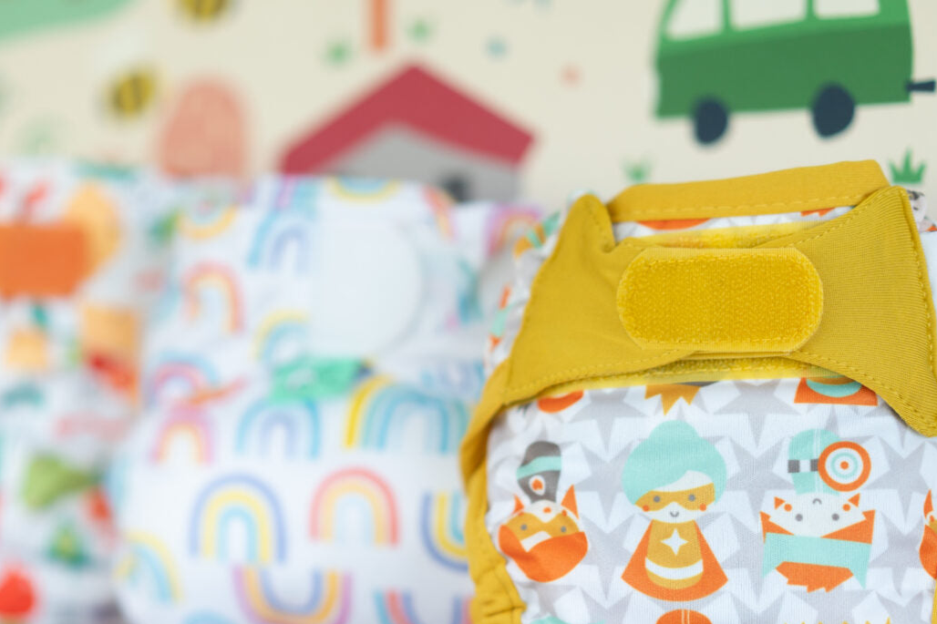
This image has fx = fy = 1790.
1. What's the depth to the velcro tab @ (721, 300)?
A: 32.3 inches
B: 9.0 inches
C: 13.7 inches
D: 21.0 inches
D
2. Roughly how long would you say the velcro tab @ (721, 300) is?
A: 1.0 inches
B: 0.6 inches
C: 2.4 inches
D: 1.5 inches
C
